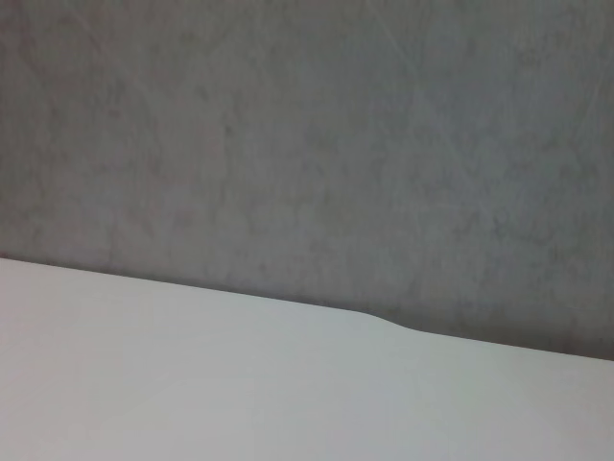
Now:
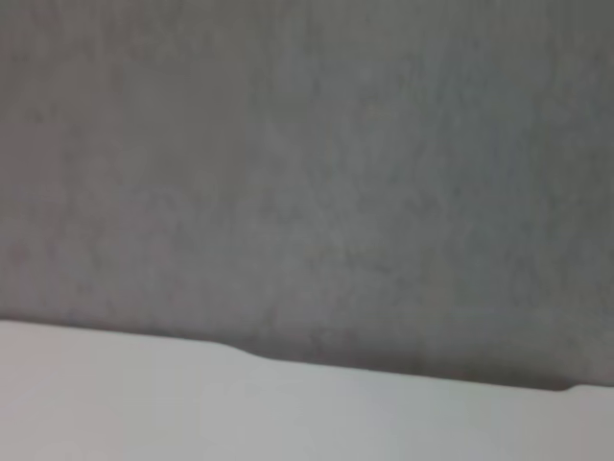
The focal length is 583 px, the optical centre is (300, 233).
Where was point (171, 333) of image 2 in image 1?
[317, 301]
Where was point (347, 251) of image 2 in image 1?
[497, 222]
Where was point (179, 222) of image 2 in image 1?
[329, 193]
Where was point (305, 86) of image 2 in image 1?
[459, 53]
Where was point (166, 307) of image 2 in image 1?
[314, 275]
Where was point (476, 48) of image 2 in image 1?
out of view
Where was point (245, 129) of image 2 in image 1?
[396, 99]
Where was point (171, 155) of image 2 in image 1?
[323, 127]
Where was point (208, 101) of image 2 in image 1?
[361, 73]
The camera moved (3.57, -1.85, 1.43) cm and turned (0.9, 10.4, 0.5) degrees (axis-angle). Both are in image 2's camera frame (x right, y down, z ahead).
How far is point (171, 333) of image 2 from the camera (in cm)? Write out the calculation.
In image 1: (317, 301)
Lens distortion: small
Corrected for the turn = (317, 301) rotated by (-0.9, -10.4, -0.5) degrees = (211, 311)
Shift in x = 211 − 171 = 40 px
Pixels from centre = 211 − 300 = -89 px
Depth = (focal length × move right − pixels from centre × move ahead) ÷ shift = (583 × 3.57 − (-89) × 1.43) ÷ 40 = (2081.31 − (-127.27)) ÷ 40 = 2208.58 ÷ 40 = 55.2 cm
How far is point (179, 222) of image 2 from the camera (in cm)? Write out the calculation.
In image 1: (329, 193)
Lens distortion: small
Corrected for the turn = (329, 193) rotated by (-0.9, -10.4, -0.5) degrees = (222, 202)
Shift in x = 222 − 179 = 43 px
Pixels from centre = 222 − 300 = -78 px
Depth = (focal length × move right − pixels from centre × move ahead) ÷ shift = (583 × 3.57 − (-78) × 1.43) ÷ 43 = (2081.31 − (-111.54)) ÷ 43 = 2192.85 ÷ 43 = 51.0 cm
